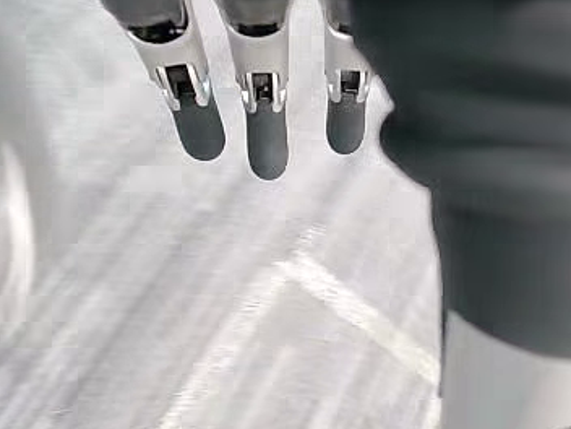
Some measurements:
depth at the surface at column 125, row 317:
541 millimeters
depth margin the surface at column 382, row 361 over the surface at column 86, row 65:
185 millimeters
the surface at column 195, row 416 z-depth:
573 millimeters
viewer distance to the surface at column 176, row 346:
566 millimeters
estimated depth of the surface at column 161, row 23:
108 millimeters
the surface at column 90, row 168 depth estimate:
531 millimeters
